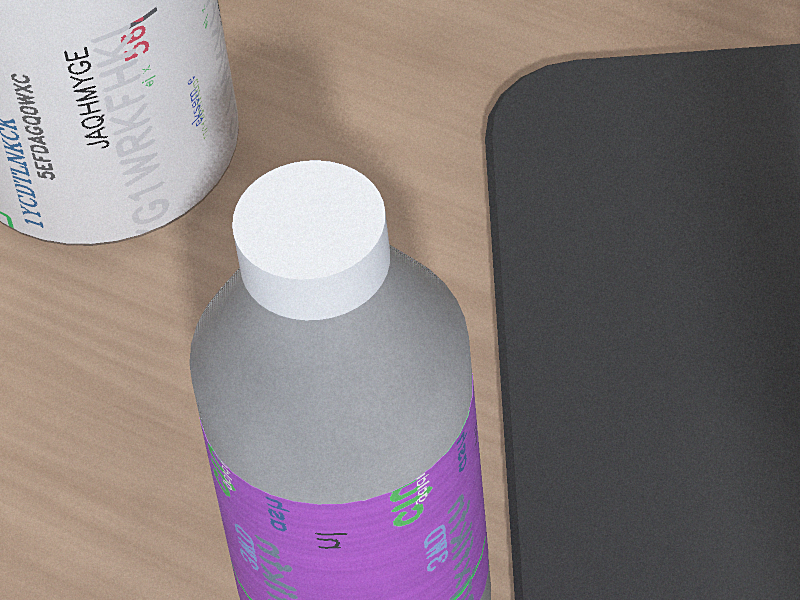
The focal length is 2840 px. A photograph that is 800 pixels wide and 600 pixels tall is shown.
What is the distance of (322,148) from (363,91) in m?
0.022

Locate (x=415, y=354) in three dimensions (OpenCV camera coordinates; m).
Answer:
(0.003, 0.011, 0.570)

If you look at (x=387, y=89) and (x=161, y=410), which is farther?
(x=387, y=89)

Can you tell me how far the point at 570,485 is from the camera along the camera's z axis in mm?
668

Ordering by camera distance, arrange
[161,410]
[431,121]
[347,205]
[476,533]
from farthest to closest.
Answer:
1. [431,121]
2. [161,410]
3. [476,533]
4. [347,205]

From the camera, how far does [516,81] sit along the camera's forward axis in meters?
0.750

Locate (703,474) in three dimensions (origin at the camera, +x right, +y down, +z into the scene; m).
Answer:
(0.071, 0.041, 0.668)

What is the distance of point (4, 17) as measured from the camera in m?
0.665

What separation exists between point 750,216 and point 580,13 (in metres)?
0.092

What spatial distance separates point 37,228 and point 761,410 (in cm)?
19.2

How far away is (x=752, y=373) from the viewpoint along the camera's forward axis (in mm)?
684

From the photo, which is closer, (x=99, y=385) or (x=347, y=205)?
(x=347, y=205)

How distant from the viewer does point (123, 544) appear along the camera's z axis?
679mm

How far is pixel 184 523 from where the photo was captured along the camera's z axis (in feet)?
2.237

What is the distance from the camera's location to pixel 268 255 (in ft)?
1.803

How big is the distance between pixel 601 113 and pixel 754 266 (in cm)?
6.4

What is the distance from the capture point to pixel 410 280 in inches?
22.61
